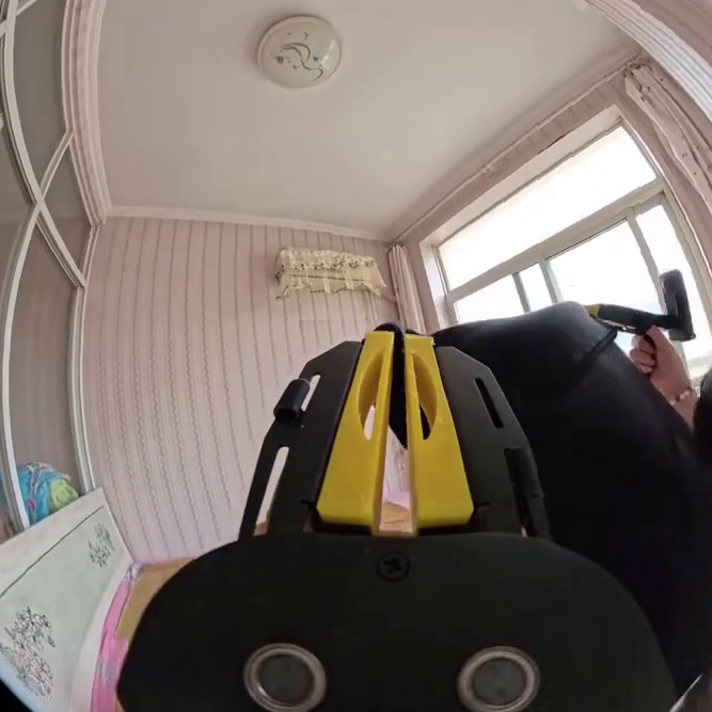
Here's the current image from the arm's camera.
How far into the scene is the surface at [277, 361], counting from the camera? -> Approximately 2483 mm.
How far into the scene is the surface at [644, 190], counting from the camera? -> Approximately 1247 mm.
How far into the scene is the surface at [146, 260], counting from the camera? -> Approximately 2184 mm.
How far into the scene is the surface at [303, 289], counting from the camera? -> Approximately 2782 mm.
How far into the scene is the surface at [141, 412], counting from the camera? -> Approximately 1895 mm.
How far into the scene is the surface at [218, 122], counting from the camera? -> Approximately 1613 mm.
